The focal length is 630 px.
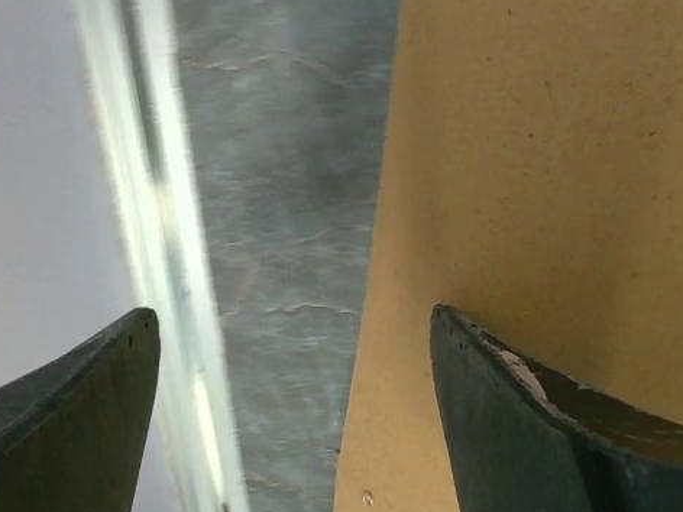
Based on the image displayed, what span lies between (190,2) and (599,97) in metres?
0.101

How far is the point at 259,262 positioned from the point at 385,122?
0.196ft

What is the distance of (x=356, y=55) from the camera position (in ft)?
0.478

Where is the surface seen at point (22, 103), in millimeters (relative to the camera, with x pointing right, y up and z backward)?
(-117, 56, -220)

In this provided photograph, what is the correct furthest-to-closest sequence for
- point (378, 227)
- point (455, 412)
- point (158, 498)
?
point (158, 498) → point (378, 227) → point (455, 412)

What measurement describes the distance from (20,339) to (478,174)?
0.188m

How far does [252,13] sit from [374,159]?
0.154 feet

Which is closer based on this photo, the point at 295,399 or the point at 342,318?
the point at 342,318

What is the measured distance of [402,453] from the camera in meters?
0.190

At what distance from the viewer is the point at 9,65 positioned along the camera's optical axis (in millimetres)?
213

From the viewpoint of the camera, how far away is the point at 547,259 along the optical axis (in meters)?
0.145

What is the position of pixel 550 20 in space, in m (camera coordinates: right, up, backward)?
(0.041, 0.046, -0.124)

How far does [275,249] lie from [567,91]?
0.089 meters

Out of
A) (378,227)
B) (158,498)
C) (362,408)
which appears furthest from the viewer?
(158,498)

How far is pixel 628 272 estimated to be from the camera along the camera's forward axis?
0.138 metres

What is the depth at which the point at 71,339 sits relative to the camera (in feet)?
0.849

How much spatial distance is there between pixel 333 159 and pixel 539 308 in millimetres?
62

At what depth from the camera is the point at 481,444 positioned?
0.113 metres

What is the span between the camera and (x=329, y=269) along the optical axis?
175 mm

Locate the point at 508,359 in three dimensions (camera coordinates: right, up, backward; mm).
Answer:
(28, -18, -109)

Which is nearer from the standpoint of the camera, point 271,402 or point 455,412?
point 455,412

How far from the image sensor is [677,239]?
132 mm

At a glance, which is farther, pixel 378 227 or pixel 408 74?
pixel 378 227
